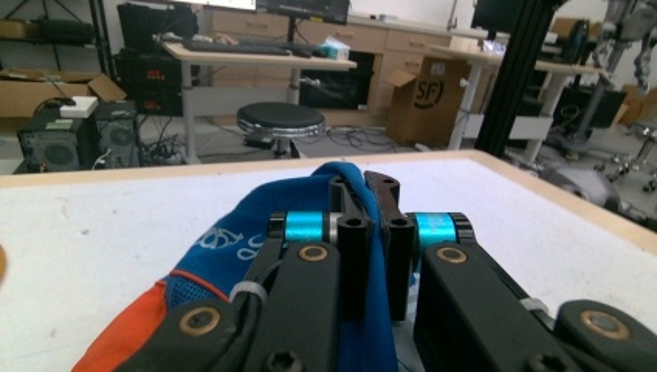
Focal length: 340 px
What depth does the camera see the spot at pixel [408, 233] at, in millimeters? It's roughly 87 mm from the lens.
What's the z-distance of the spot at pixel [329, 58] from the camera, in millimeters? Somewhere near 1616 mm.
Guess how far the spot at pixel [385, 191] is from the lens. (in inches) About 4.7 in from the camera.
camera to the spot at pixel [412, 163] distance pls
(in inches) The spot at pixel [412, 163] sits about 19.6 in away.
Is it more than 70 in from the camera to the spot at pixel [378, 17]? Yes.
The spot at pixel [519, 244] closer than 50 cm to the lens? Yes.
